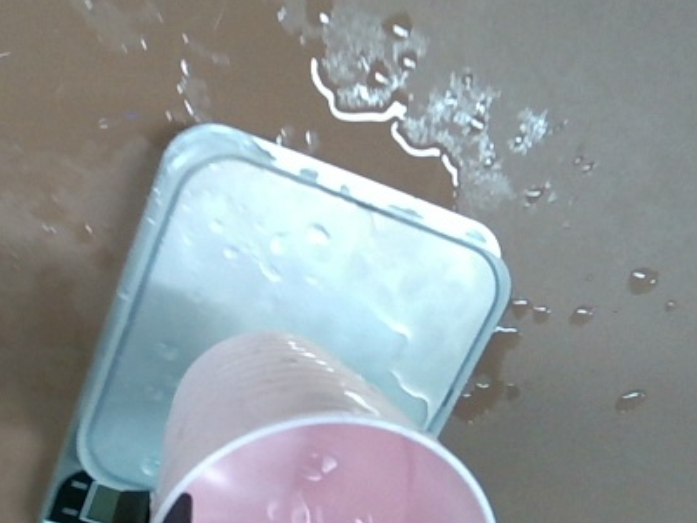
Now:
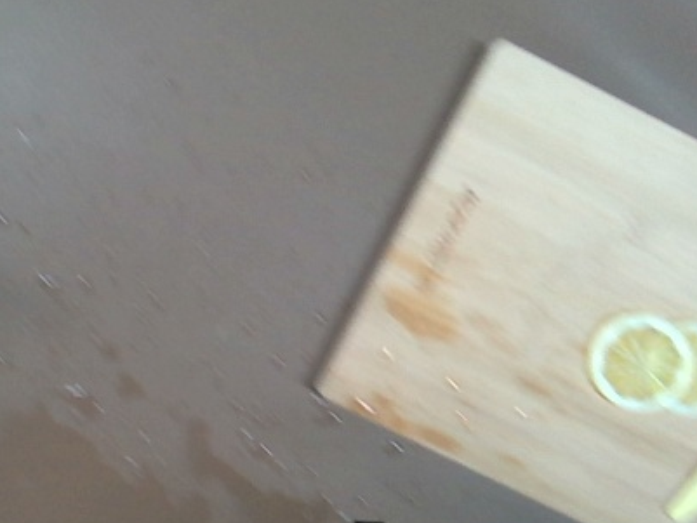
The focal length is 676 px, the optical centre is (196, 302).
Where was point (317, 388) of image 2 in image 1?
out of view
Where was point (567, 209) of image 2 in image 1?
out of view
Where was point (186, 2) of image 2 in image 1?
out of view
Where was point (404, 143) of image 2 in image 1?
out of view
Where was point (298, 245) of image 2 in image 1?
out of view
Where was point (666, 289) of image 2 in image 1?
out of view
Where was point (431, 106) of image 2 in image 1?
out of view
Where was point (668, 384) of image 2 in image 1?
out of view
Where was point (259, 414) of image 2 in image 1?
out of view
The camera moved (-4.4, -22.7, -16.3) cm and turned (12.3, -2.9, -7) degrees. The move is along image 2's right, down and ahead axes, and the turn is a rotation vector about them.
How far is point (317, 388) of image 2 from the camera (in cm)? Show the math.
Match in image 1: out of view, so can't triangulate
Estimated depth ≈ 42.8 cm
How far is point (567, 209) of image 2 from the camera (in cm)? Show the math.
Match in image 1: out of view, so can't triangulate
Estimated depth ≈ 40.8 cm
